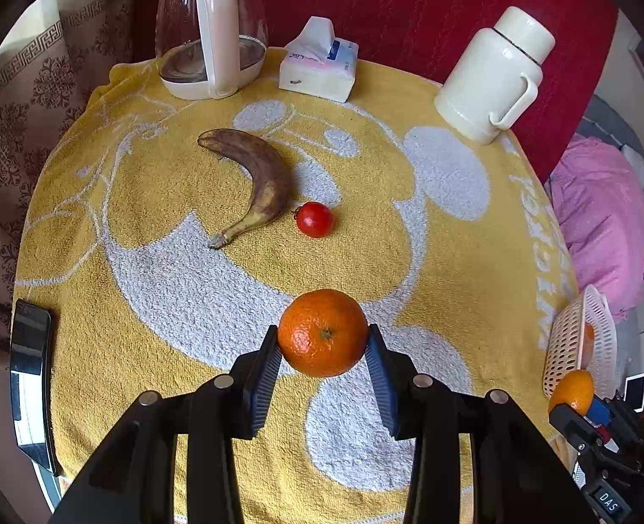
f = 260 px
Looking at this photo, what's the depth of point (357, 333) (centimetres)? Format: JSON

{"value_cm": 10.3}

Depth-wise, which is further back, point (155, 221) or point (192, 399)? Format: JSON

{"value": "point (155, 221)"}

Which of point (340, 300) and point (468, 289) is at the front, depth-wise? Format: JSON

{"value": "point (340, 300)"}

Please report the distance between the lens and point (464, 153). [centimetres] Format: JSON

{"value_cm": 31.0}

